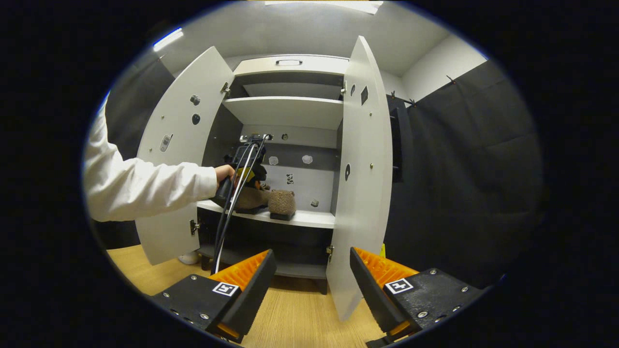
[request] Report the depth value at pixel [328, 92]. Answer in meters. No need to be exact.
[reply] 0.62 meters
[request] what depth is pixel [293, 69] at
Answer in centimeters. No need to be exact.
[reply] 46 centimeters
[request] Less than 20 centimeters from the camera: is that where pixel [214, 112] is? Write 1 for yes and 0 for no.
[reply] 0
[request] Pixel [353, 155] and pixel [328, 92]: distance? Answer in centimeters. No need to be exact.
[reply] 51 centimeters
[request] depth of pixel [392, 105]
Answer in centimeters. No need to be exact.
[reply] 91 centimeters
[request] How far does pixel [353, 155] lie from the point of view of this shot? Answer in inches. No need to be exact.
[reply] 12 inches
